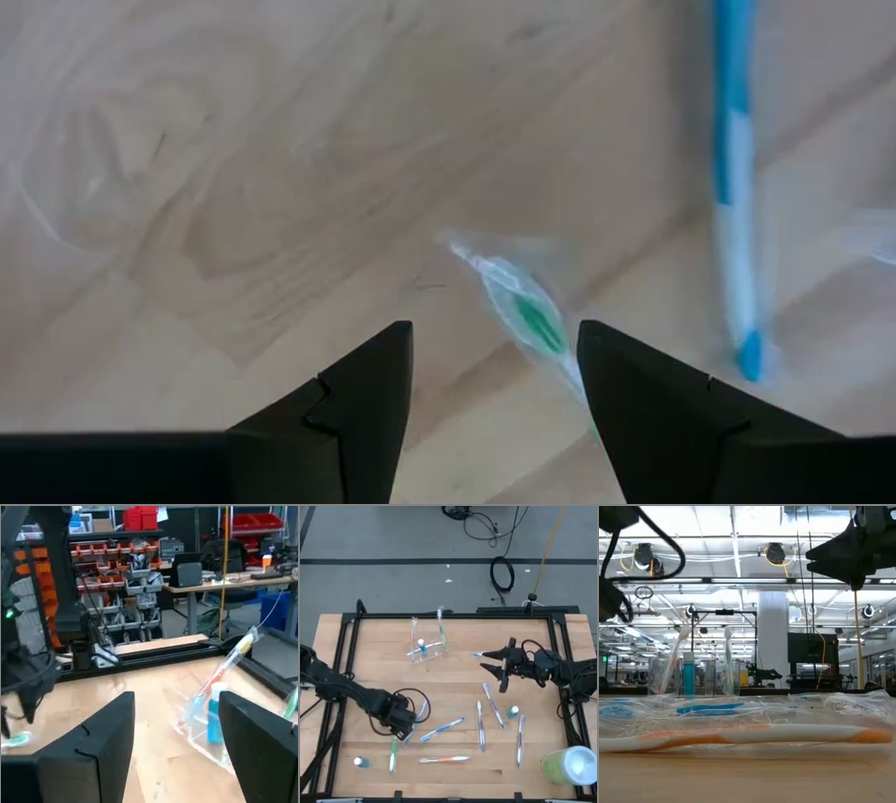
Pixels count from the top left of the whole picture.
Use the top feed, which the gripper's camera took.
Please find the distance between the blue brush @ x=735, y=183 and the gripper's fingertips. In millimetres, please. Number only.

73

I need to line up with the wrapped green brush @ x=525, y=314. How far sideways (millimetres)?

right 11

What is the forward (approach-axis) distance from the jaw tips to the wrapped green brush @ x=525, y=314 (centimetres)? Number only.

2

